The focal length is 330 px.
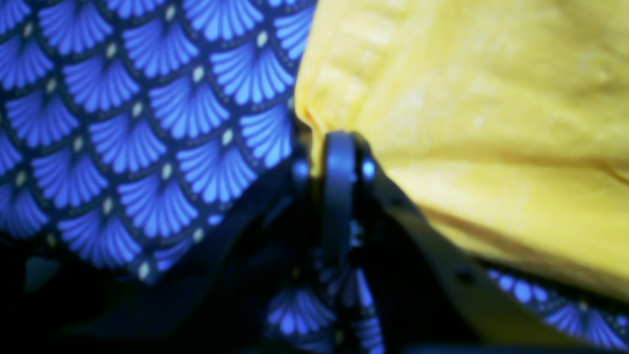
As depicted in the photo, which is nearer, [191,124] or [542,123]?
[542,123]

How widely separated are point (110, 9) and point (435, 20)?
127 mm

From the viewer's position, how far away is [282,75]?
0.408 feet

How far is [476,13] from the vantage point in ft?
0.371

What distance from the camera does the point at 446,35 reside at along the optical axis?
11.3 centimetres

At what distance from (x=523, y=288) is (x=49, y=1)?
21.3 centimetres

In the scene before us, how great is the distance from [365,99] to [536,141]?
0.059m

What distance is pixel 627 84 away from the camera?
0.345 ft

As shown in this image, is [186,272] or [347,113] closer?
[186,272]

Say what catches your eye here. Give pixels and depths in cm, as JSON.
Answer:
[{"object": "navy cloth", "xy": [114, 105], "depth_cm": 13.2}]

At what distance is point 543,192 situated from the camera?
0.108 meters

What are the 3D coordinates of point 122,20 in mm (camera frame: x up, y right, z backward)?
(63, -77, -132)

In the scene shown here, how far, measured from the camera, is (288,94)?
0.406 ft

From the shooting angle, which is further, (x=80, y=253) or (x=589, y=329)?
(x=80, y=253)

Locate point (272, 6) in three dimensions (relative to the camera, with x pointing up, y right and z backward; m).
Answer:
(0.066, -0.016, -0.125)

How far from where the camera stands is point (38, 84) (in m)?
0.136

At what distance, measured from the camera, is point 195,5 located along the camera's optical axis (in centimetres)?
12.8

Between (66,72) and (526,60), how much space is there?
17.6 cm
